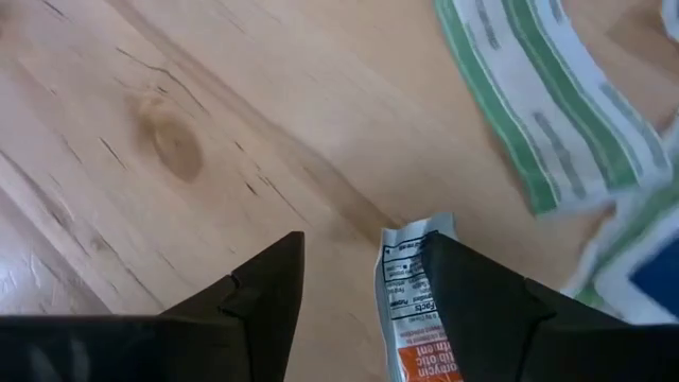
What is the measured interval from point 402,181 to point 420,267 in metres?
0.02

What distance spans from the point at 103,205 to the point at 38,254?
0.03 metres

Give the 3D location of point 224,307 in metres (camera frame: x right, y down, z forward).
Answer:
(-0.021, 0.020, 0.061)

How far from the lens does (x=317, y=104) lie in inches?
3.69

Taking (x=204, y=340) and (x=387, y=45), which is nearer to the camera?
(x=204, y=340)

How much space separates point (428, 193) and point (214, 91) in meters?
0.07

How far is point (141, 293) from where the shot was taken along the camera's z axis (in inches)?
4.11

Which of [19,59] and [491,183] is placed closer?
[491,183]

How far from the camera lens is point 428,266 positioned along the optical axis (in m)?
0.09

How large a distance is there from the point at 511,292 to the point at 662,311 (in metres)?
0.04

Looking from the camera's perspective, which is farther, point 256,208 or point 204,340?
point 256,208

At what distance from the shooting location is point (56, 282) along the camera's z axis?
0.355ft

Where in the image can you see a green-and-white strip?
[536,101]

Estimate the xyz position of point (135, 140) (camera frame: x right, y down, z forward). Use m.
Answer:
(-0.063, -0.016, 0.103)

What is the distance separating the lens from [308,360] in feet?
0.31

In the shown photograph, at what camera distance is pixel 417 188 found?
0.298 ft

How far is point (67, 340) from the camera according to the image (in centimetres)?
3.3

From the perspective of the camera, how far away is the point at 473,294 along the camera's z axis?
0.260 ft
